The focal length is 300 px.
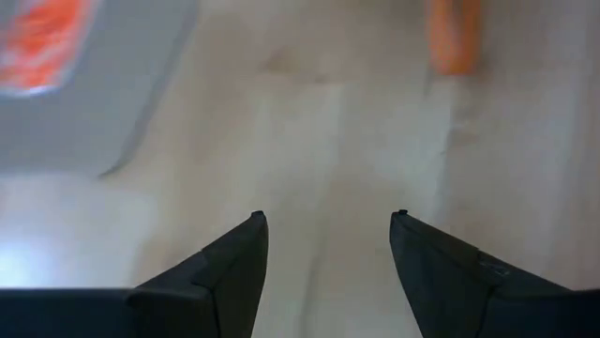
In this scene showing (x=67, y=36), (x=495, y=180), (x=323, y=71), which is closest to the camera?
(x=495, y=180)

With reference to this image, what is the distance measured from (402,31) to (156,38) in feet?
0.424

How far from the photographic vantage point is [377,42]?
0.461 ft

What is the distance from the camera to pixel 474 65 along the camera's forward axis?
131mm

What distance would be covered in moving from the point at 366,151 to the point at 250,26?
87 millimetres

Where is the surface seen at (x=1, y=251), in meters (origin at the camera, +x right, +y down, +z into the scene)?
(-0.167, 0.044, 0.167)

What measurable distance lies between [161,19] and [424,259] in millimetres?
176

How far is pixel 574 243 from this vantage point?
0.377 feet

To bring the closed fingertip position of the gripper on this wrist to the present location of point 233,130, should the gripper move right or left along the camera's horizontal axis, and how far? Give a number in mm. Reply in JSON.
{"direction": "left", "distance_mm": 44}

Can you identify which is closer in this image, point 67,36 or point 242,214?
point 242,214

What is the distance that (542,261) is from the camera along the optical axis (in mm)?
116

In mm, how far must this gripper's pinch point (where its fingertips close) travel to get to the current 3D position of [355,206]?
28

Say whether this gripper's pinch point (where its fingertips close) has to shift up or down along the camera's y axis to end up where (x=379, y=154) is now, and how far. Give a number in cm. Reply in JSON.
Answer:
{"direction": "up", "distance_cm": 2.7}

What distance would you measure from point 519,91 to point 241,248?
12.8 centimetres

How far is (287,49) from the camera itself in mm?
149

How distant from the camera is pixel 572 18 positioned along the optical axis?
125mm

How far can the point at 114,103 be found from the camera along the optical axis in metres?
0.162

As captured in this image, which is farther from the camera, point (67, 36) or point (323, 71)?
point (67, 36)

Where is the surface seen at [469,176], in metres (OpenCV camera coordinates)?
(0.069, 0.002, 0.126)

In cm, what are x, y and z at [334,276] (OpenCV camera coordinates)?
(1.4, 4.5, 13.1)

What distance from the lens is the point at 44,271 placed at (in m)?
0.160

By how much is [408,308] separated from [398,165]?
2.33 inches

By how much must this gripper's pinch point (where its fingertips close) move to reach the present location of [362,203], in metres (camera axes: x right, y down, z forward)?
(0.016, -0.005, 0.023)

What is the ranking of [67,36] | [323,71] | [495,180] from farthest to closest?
1. [67,36]
2. [323,71]
3. [495,180]

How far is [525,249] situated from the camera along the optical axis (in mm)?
118

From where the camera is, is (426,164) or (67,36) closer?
(426,164)

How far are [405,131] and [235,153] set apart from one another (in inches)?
3.13
